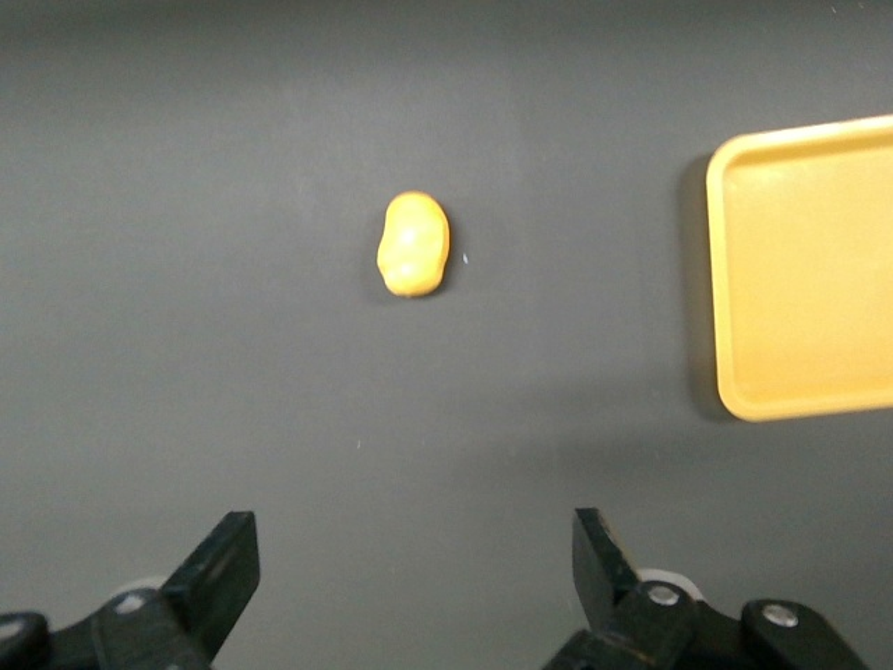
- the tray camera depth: 0.51 m
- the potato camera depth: 0.48 m
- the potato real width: 0.06 m
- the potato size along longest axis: 0.09 m
